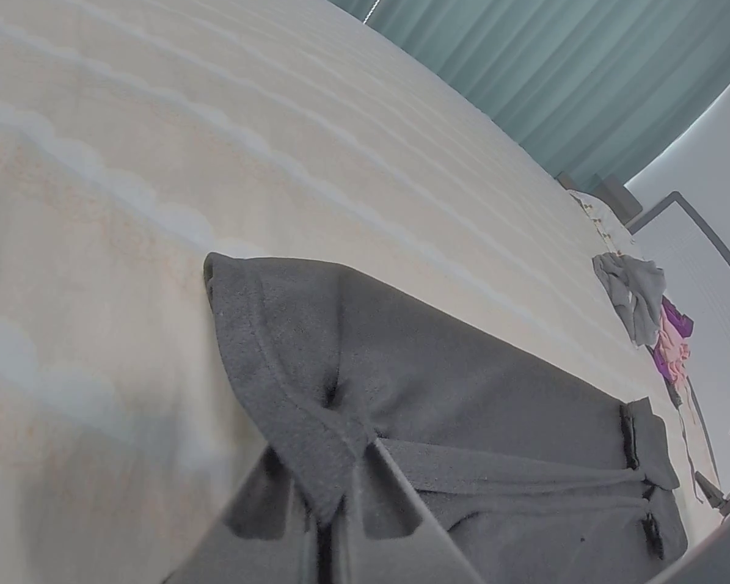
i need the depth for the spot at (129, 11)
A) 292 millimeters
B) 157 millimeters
B)
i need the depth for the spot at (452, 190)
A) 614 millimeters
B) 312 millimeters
B)
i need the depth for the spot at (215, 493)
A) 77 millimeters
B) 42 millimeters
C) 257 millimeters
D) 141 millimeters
A)
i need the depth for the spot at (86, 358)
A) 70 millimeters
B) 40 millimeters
A)
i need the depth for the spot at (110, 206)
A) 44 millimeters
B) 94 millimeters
B)
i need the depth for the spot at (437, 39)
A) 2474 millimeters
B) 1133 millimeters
B)
